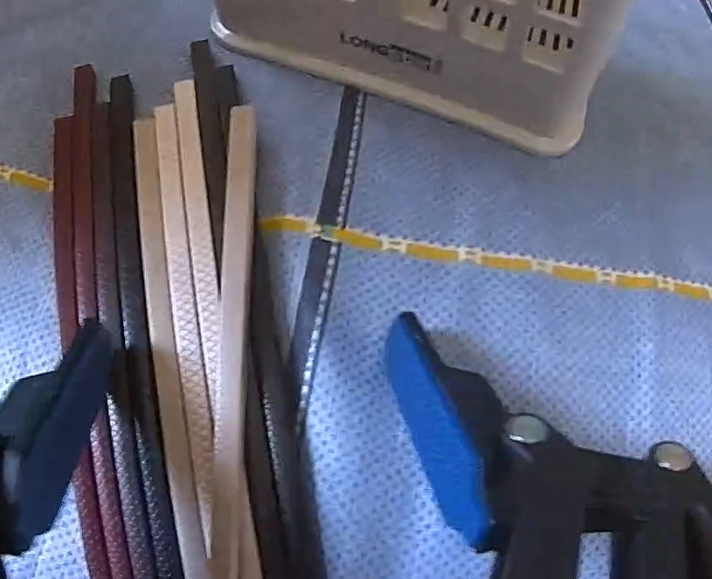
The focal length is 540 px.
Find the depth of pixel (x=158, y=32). Somewhere near 6.5 inches.
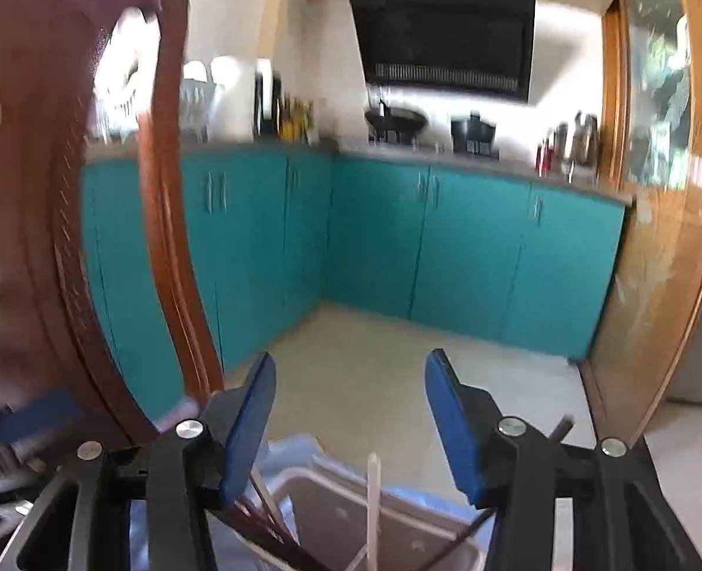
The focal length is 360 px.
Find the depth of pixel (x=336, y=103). Somewhere near 72.6 inches.
